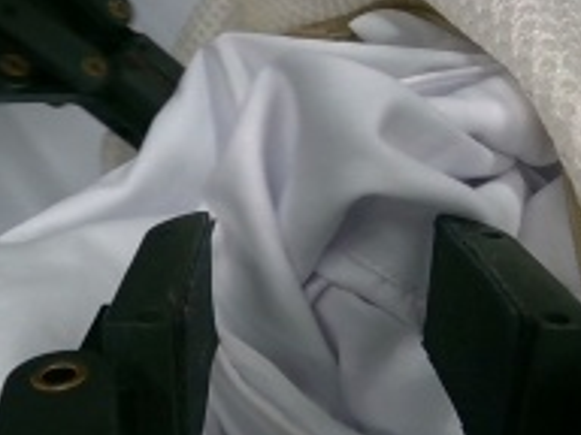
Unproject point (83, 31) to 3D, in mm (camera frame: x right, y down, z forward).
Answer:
(-54, -48, 170)

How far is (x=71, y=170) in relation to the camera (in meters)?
0.243

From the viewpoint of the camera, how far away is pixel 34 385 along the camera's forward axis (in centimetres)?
6.6

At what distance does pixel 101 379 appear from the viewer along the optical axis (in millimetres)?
67

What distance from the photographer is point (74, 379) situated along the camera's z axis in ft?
0.223

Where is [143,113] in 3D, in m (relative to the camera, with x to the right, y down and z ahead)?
(-0.040, -0.028, 0.177)

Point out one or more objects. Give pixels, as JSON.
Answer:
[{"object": "garment", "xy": [307, 155]}]

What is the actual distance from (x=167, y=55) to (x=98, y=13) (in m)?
0.021

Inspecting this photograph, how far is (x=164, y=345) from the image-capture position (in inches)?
2.88

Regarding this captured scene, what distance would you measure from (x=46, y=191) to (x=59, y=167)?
0.035 ft

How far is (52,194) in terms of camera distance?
23.9 cm

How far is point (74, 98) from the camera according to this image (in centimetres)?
17.2

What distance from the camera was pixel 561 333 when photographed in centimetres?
7.2
